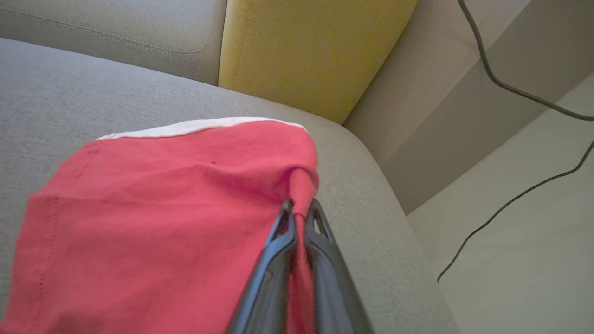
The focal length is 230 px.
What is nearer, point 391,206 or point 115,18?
point 391,206

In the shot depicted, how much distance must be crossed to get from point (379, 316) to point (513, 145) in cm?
50.1

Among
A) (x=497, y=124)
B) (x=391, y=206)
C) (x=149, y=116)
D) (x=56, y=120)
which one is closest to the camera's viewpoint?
(x=56, y=120)

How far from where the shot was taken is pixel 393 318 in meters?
0.216

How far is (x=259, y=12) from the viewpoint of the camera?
37.6cm

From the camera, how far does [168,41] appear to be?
0.458 meters

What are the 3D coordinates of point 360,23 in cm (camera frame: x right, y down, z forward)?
(10.8, -28.0, 38.9)

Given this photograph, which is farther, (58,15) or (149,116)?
(58,15)

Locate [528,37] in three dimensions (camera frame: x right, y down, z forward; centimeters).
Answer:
(32.3, -20.8, 30.0)

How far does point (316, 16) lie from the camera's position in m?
0.375

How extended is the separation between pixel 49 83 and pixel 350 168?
0.391 meters

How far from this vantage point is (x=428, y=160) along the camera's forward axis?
474mm

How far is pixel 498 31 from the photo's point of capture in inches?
12.56

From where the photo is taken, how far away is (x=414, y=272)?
264mm

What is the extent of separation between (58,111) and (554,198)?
29.68 inches

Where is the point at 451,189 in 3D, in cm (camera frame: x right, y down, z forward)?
(38.0, 0.7, 56.0)

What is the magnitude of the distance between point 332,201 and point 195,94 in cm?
24.9

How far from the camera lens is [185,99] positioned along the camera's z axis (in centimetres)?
31.5

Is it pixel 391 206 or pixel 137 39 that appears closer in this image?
pixel 391 206

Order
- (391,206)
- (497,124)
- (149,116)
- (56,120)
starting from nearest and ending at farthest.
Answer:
(56,120) < (149,116) < (391,206) < (497,124)

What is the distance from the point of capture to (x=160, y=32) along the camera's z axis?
460 millimetres

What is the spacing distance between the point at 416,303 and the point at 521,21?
1.318 feet
